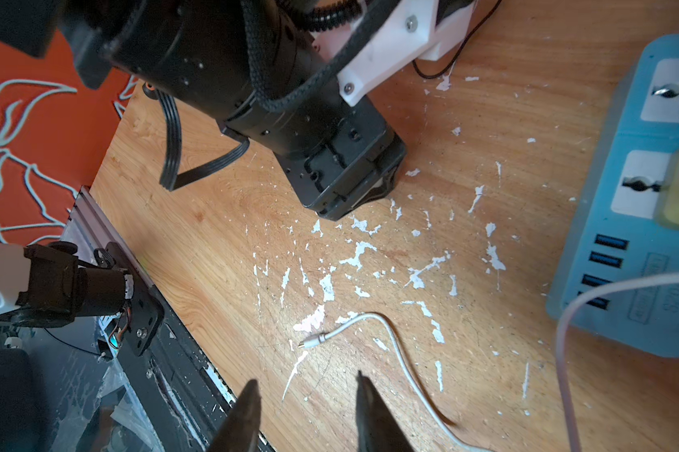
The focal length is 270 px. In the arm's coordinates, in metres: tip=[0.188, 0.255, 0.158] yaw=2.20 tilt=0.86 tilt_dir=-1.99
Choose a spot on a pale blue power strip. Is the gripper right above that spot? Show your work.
Pale blue power strip: at (620, 246)
Where the gripper would land: (398, 350)
Gap right in the picture ≈ 0.123 m
Gap up in the picture ≈ 0.059 m
Picture right, in the arm's axes = (cos(yaw), sin(yaw)) = (cos(2.20), sin(2.20)) = (-0.589, 0.808)
Picture up, in the arm's axes = (-sin(yaw), cos(yaw)) = (-0.808, -0.589)
Move = gap right × picture right + gap up × picture up = 0.123 × (-0.589, 0.808) + 0.059 × (-0.808, -0.589) = (-0.120, 0.065) m
Target = tip + move = (0.188, 0.255) + (-0.120, 0.065) = (0.068, 0.320) m
Length of the move = √((-0.120)² + 0.065²) = 0.136 m
Lined up (within 0.02 m)? 0.136 ≥ 0.02, so no
